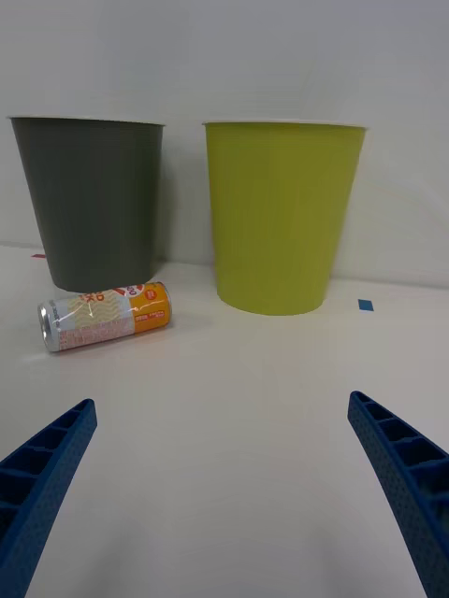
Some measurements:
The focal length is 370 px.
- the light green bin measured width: 6.5 in.
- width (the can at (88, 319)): 2.0 in.
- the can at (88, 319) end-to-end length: 5.3 in.
